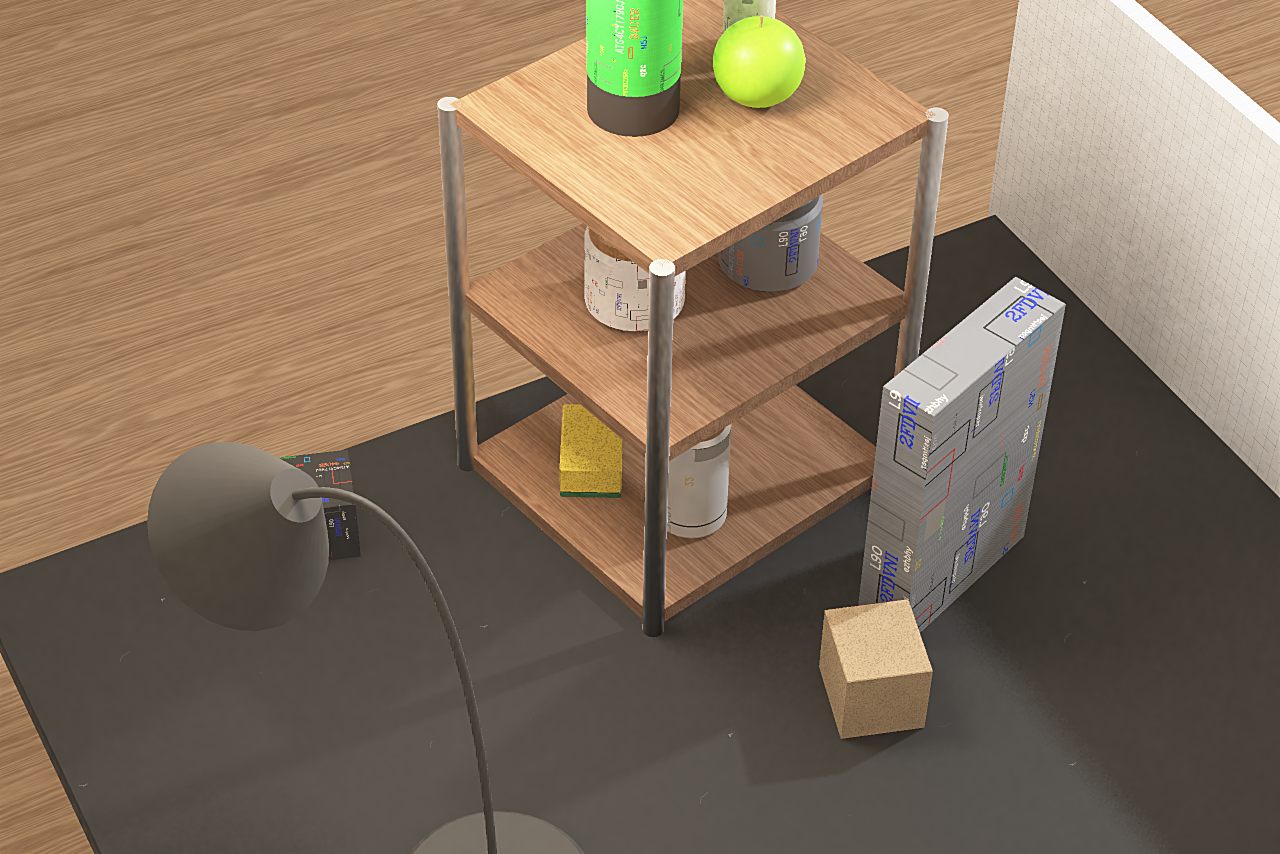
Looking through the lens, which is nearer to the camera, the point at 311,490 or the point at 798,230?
the point at 311,490

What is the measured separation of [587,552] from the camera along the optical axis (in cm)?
219.4

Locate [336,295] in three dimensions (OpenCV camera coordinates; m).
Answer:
(-0.451, -0.195, 3.634)

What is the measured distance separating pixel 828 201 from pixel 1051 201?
4.453ft

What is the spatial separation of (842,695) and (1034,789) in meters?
0.177

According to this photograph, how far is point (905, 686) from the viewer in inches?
80.03

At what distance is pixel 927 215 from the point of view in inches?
81.13

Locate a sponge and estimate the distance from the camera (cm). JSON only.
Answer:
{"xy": [589, 456], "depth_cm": 222.8}

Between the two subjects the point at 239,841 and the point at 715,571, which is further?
the point at 715,571

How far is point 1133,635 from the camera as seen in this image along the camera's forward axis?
2154 mm

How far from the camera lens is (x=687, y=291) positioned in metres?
2.143

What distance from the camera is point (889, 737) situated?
2.070m

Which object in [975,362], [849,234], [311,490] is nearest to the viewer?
[311,490]

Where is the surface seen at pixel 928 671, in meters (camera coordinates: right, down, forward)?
(0.239, 0.202, 2.025)

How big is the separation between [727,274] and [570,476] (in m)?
0.239

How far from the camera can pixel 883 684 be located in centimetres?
202.6

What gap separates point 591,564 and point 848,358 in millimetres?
380

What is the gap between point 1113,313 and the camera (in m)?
2.426
